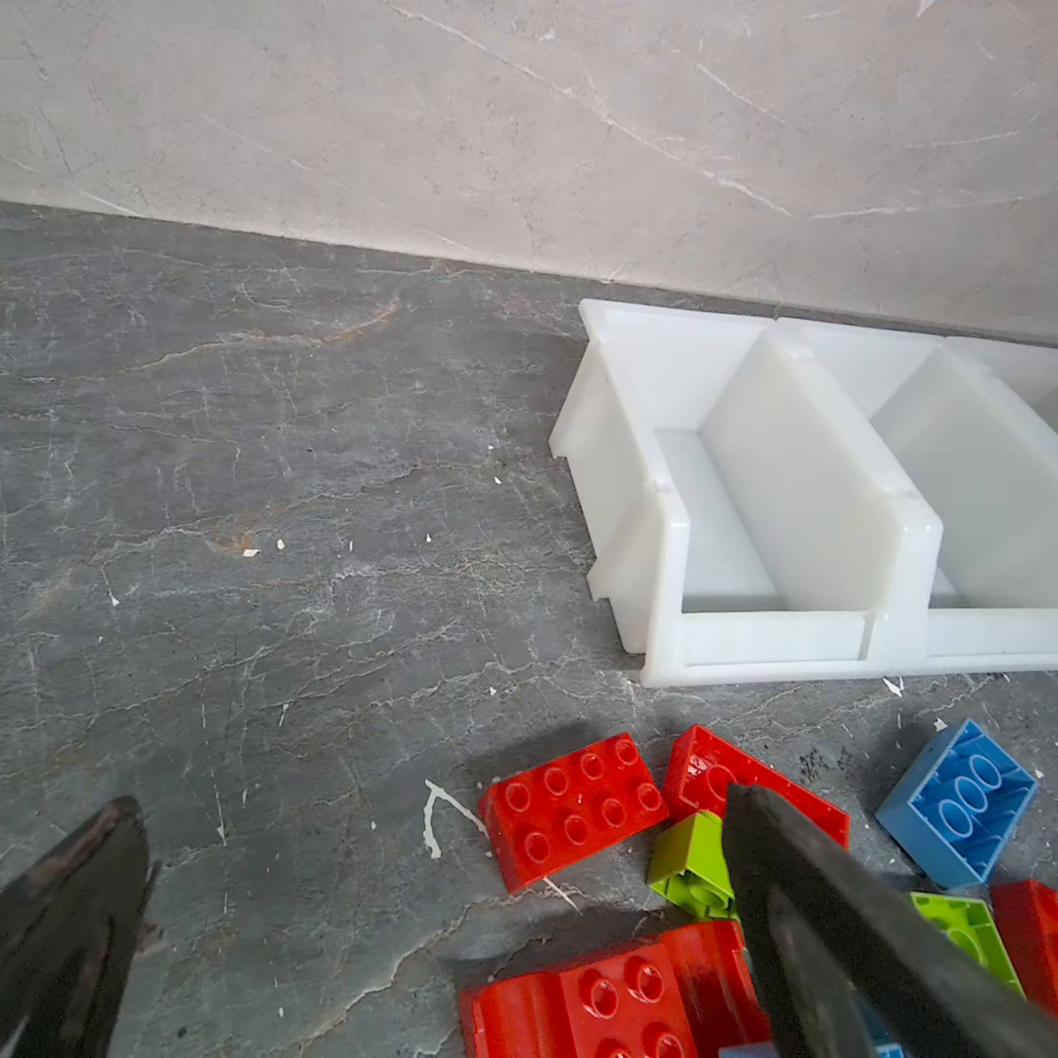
- In an unaltered print of this photo, which half, right or left, should you tell a friend to check for the lime green lego at (688,865)?
- Right.
- To switch this shot from landscape to portrait, suppose you rotate it a quarter turn to the left, counterclockwise. Would the red two-by-four brick at (588,799) then sit below or above the blue two-by-four studded plastic brick at (952,809)?
- Below.
- Were the red two-by-four brick at (588,799) swapped with the blue two-by-four studded plastic brick at (952,809), would the red two-by-four brick at (588,799) move toward the right side of the frame?
- Yes.
- If the goal is to get the lime green lego at (688,865) nearer the photo's vertical midline, should I tap its right or left side?
- Right.
